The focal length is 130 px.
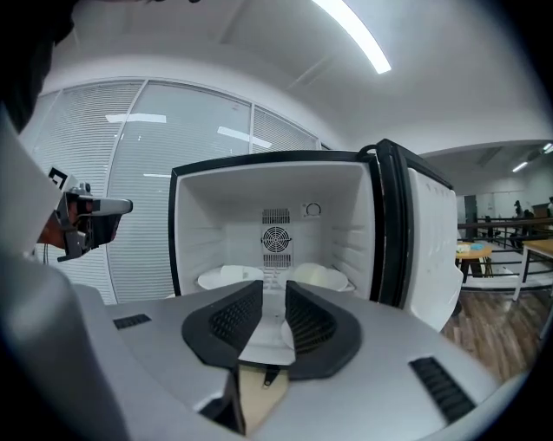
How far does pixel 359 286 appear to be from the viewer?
0.711 ft

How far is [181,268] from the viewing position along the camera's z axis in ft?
0.763

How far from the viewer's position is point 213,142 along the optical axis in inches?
37.16

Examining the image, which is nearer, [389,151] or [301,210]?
[389,151]

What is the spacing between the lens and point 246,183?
27.9 centimetres

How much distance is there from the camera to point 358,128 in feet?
6.795

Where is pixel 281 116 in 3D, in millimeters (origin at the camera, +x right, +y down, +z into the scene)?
(63, -1257, 1339)

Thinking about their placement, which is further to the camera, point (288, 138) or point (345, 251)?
point (288, 138)

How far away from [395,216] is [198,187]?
1.243ft

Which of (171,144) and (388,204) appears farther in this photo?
(171,144)

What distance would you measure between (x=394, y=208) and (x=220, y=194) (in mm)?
377

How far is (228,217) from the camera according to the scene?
1.428ft

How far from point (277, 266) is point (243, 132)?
1253mm

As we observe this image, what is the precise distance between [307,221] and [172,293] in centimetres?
104.0

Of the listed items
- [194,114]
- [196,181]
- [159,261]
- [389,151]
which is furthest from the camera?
[194,114]

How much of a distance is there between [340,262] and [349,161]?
0.801 feet

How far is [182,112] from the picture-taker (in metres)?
0.770

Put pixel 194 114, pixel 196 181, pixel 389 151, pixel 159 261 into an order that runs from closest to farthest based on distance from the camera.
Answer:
pixel 389 151 < pixel 196 181 < pixel 159 261 < pixel 194 114

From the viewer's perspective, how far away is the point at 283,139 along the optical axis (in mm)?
1395

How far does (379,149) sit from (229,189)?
1.045 ft

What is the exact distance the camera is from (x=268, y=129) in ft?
4.193

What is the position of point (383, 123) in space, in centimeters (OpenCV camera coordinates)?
(197.5, -179.2, 168.3)

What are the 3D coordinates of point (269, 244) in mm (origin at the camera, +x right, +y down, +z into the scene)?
(-22, 79, 420)
